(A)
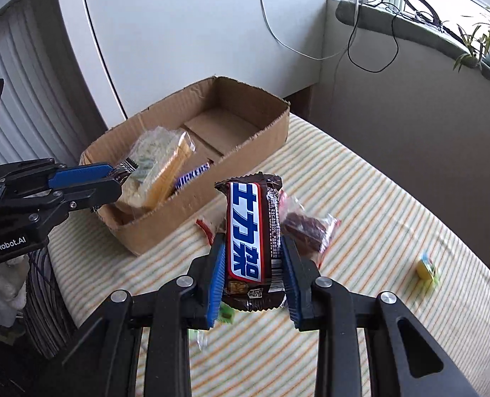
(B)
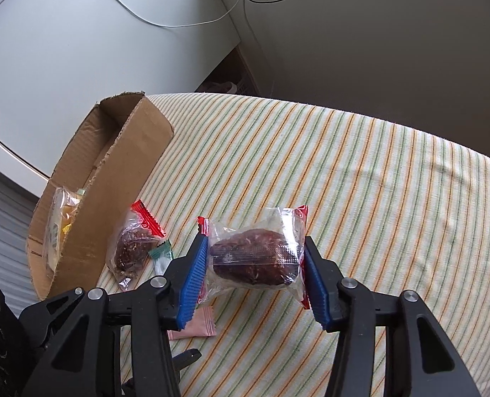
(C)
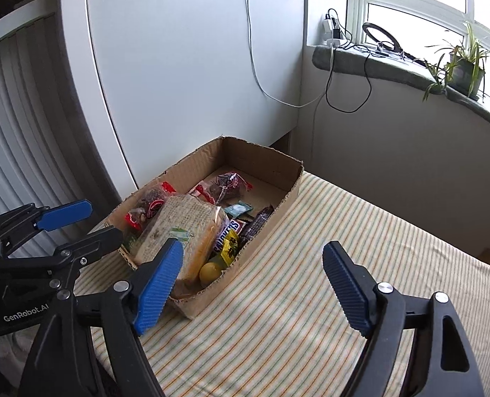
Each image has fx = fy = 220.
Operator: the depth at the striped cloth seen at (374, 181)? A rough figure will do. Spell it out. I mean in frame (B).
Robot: Thirteen centimetres
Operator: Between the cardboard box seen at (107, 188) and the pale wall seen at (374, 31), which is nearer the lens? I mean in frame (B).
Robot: The cardboard box
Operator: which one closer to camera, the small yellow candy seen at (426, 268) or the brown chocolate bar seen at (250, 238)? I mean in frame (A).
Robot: The brown chocolate bar
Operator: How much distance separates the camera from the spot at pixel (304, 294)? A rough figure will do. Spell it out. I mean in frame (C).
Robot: Twenty-four centimetres
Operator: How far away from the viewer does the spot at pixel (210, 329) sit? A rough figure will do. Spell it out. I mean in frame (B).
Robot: Thirteen centimetres
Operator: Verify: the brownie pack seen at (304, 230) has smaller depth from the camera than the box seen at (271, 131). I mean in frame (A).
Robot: Yes
